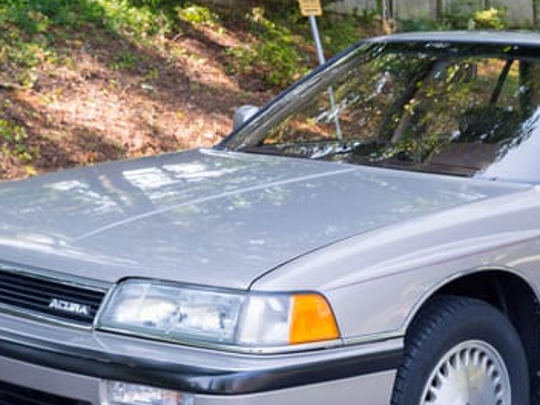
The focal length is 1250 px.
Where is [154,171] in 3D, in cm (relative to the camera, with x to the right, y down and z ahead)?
(-45, -12, 493)

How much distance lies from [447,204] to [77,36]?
1285cm

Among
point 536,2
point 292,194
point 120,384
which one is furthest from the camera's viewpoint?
point 536,2

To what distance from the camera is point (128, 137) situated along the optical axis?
14.2 metres

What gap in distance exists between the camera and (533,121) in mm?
4713

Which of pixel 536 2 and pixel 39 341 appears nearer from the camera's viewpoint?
pixel 39 341

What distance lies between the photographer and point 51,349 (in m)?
3.69

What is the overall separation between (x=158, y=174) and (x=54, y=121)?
9.49 metres

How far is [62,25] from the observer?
16.6 m

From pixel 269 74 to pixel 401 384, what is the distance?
13.9 metres

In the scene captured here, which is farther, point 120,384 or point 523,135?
point 523,135

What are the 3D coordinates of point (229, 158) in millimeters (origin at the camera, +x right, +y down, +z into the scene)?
(-164, -178, 5116)

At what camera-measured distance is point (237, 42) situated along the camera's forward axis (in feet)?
60.2

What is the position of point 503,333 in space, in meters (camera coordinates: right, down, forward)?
(0.78, 0.44, 4.14)

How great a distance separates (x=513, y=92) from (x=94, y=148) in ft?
30.8

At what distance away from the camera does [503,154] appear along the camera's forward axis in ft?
15.2

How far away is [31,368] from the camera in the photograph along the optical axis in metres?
3.73

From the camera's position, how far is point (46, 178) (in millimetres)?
4934

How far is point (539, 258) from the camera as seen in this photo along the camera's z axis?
4.23 meters

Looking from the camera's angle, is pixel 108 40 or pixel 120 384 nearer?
pixel 120 384

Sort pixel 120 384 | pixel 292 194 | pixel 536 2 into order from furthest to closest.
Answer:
1. pixel 536 2
2. pixel 292 194
3. pixel 120 384

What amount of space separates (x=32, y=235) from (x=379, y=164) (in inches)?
54.8

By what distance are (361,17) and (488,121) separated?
17450 mm
